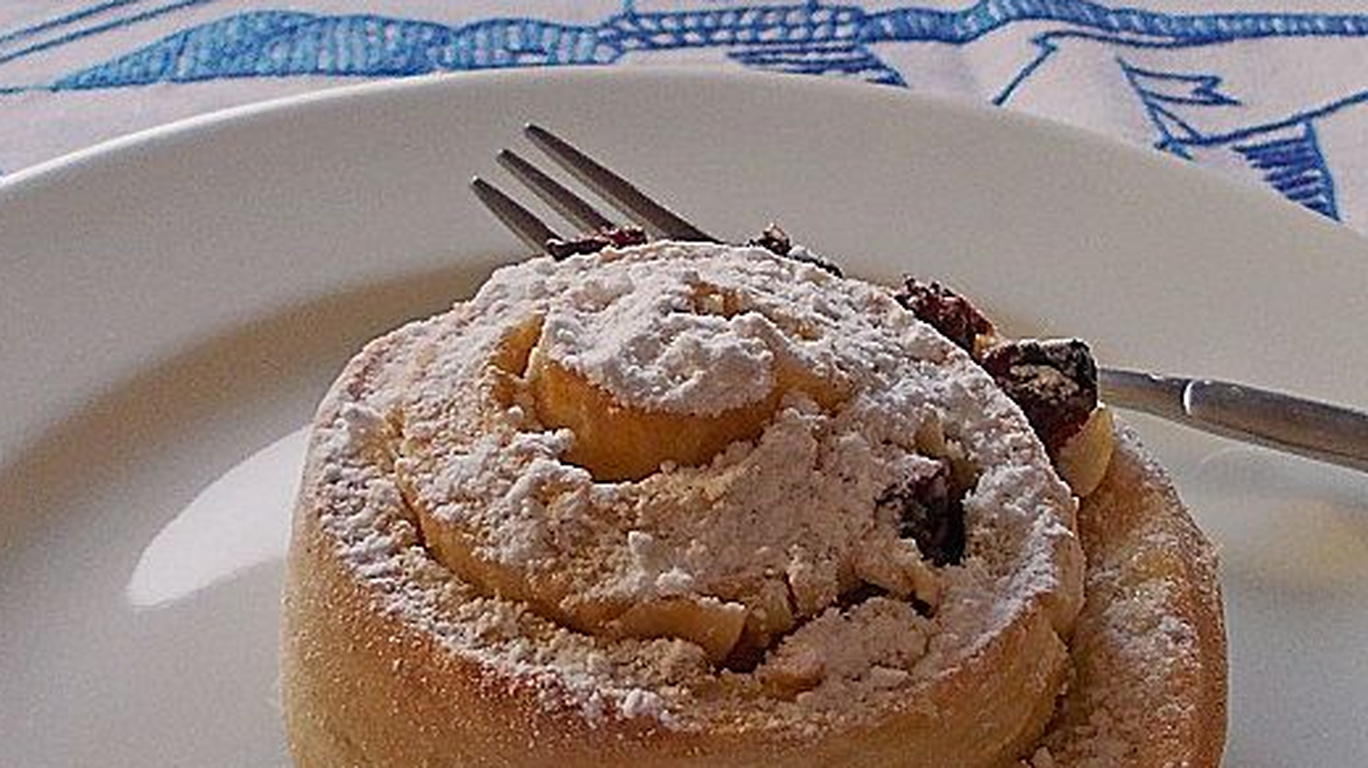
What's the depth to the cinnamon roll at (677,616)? It's roughly 25.4 centimeters from the lens.
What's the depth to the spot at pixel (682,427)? It's roughly 26.1 centimeters from the lens.
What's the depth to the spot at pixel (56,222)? It's roughly 31.1 centimeters from the lens.
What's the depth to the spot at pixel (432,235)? It's roughly 32.4 centimeters from the lens.
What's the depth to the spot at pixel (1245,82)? It's roughly 40.1 centimeters from the lens.
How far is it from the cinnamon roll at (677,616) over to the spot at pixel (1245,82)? It's about 17.2 centimeters.
